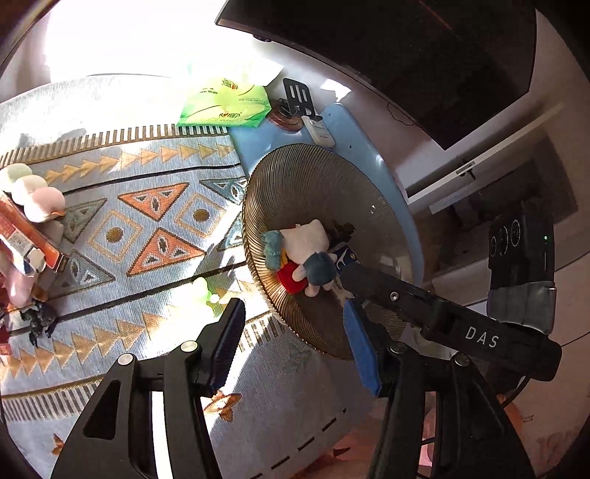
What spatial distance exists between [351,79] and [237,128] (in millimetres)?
303

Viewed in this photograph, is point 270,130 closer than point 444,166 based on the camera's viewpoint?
Yes

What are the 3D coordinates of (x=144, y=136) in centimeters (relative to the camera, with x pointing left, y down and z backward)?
(19.1, -14.3, -22.3)

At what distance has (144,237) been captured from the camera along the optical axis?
19.4cm

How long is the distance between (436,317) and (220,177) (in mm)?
270

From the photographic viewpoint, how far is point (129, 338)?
0.15 meters

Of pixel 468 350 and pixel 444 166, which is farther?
pixel 444 166

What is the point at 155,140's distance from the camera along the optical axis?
23.0 centimetres

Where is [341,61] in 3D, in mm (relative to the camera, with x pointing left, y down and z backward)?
(-70, -264, -238)

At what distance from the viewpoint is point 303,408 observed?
21.6cm

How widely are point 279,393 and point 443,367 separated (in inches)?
7.83

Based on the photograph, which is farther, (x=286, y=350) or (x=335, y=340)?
(x=335, y=340)

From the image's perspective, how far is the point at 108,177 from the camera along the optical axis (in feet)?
0.60

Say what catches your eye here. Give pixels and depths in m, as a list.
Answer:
- green tissue pack [225,105]: 0.250 m
- blue table [354,133]: 0.406 m
- white remote [319,133]: 0.421 m
- black stand [299,98]: 0.357 m
- patterned cloth [148,228]: 0.198 m

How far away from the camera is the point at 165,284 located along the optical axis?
0.629ft

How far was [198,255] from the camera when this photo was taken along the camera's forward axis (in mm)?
222

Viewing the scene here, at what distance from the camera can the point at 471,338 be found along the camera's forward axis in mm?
74

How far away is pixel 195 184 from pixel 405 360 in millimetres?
261
